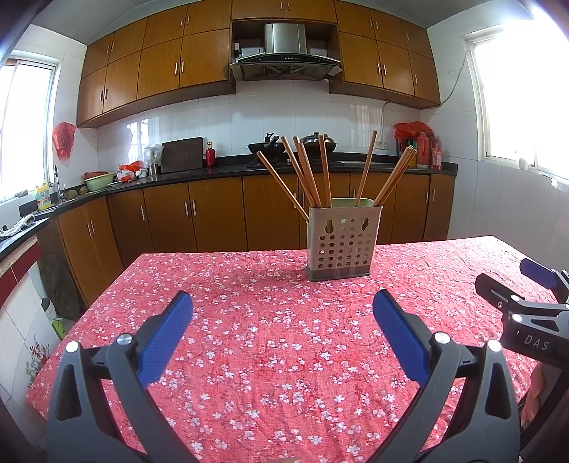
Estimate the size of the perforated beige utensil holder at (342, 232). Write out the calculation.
Real size ~ 15.7 cm
Edges: (342, 278), (345, 198)
Apparent size = sqrt((345 - 342)**2 + (278 - 198)**2) = 80 px
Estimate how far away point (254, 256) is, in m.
0.51
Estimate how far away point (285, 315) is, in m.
0.32
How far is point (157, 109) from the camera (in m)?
1.65
